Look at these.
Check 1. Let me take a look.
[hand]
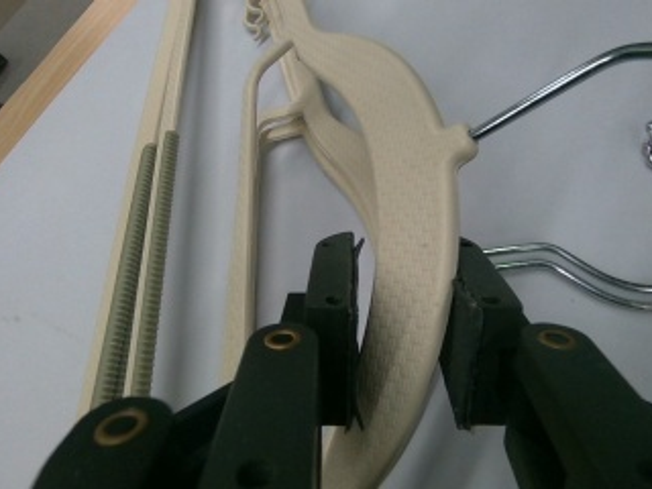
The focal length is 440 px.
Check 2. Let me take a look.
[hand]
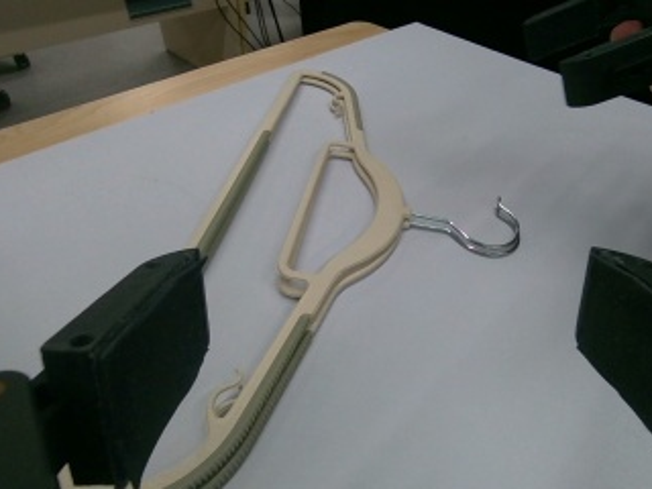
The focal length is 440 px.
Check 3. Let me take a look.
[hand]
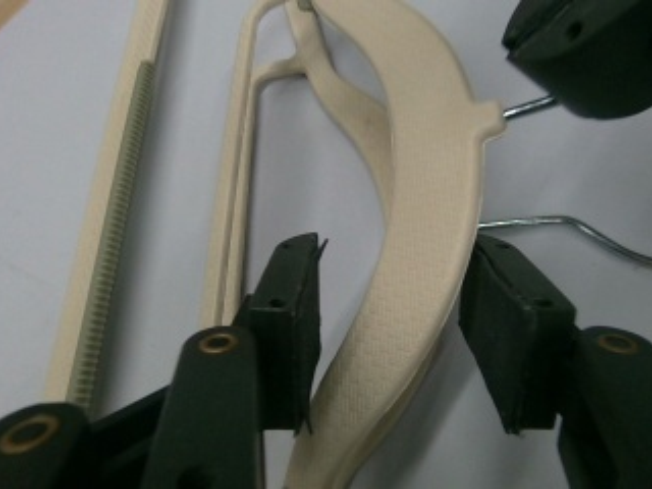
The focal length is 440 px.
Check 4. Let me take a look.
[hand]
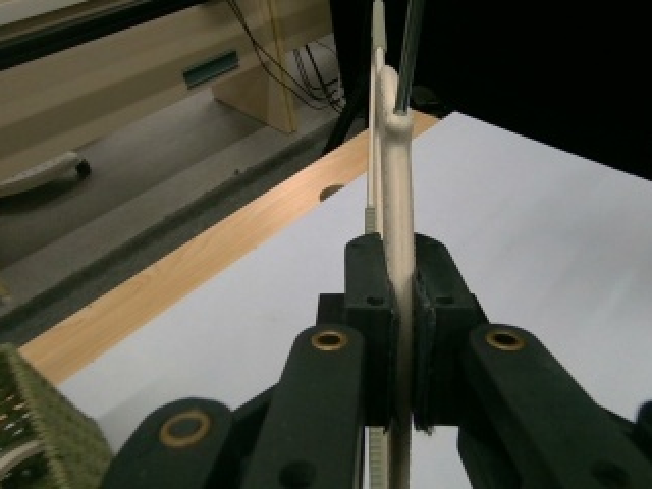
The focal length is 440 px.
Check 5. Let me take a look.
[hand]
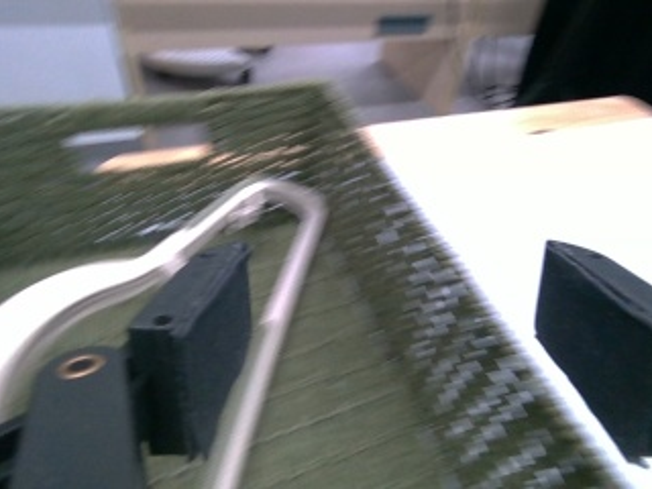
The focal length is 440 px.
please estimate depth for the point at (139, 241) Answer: In camera coordinates, the point at (139, 241) has a depth of 13.6 inches.
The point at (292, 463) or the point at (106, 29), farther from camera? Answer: Ranking the point at (292, 463) and the point at (106, 29) by depth, the farther comes out as the point at (106, 29).
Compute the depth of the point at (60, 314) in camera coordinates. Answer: In this image, the depth of the point at (60, 314) is roughly 8.1 inches.
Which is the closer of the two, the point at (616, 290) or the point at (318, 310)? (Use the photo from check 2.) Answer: Between the point at (616, 290) and the point at (318, 310), the one that comes first in depth is the point at (616, 290).
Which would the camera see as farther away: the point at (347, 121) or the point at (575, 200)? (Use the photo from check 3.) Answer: Ranking the point at (347, 121) and the point at (575, 200) by depth, the farther comes out as the point at (347, 121).
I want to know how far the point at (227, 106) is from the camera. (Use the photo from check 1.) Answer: The point at (227, 106) appears at a camera distance of 8.3 inches.
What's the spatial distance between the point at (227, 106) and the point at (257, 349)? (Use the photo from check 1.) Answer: The direct distance between the point at (227, 106) and the point at (257, 349) works out to 6.6 inches.
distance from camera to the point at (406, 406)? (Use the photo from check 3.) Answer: The image puts the point at (406, 406) at a depth of 4.4 inches.
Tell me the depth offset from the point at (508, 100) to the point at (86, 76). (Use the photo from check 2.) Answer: Compared with the point at (508, 100), the point at (86, 76) is farther from the lens by 53.0 inches.
